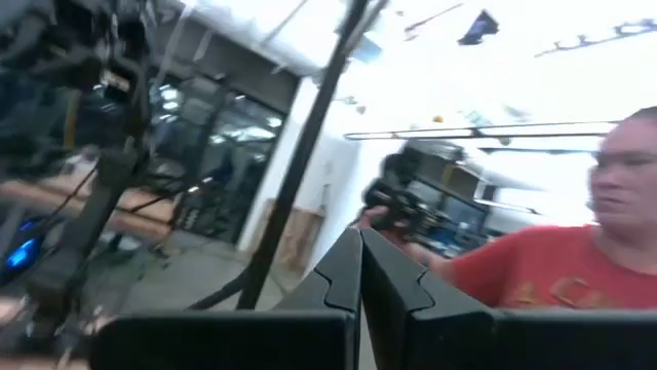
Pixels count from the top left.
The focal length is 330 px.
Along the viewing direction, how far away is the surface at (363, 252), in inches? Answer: Close to 3.5 inches.
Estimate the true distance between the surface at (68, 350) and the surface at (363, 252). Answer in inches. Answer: Roughly 33.2 inches in a straight line.
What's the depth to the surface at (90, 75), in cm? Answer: I'd estimate 47.5 centimetres.
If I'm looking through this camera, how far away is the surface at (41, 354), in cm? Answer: It's about 62.3 centimetres away.
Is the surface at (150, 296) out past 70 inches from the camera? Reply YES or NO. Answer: YES
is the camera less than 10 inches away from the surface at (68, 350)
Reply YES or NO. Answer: NO
